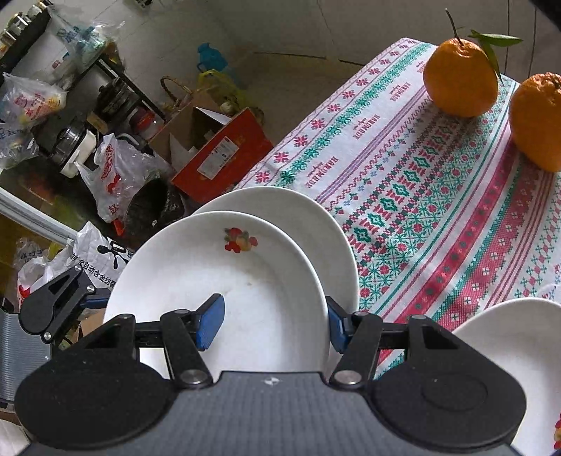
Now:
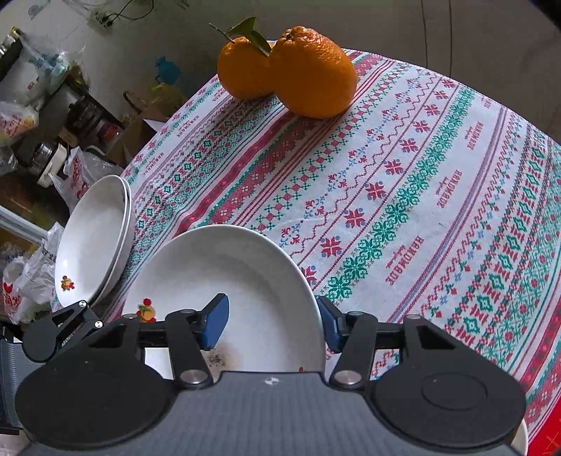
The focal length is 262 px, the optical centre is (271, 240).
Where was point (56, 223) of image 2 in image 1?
[88, 223]
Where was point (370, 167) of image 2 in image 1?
out of view
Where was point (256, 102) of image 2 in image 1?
[462, 121]
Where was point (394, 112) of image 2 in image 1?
out of view
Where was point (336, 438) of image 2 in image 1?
on the gripper
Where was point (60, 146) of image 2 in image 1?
[88, 132]
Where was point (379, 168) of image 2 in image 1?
out of view
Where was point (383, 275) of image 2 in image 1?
out of view
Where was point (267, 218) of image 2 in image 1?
[530, 282]
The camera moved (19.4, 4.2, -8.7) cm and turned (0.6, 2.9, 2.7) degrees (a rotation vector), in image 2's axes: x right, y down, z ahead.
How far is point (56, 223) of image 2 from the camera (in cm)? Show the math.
Same point in image 1: (88, 223)
Lens distortion: too large to triangulate
Depth by eye ≈ 70.4 cm
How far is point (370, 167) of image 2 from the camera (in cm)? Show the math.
Same point in image 1: out of view, so can't triangulate
Depth by eye ≈ 19.9 cm
